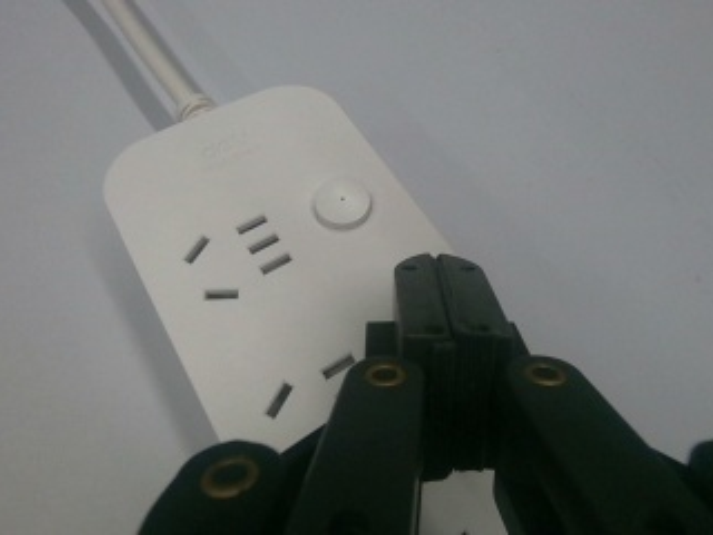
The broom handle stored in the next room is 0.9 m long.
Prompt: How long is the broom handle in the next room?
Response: The broom handle is 0.9 m long.

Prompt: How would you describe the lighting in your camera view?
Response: Dim and fairly even

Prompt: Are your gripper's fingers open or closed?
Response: The gripper is closed, with its fingertips together.

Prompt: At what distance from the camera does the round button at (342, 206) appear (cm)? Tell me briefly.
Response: The range from the camera to the round button at (342, 206) is 12.3 centimetres.

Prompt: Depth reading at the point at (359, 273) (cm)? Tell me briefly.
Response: Along the camera's viewing axis, the point at (359, 273) is 11.6 centimetres out.

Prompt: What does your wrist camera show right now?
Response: A white power strip with a cord lies on a plain pale surface, with a dark gripper in front of it.

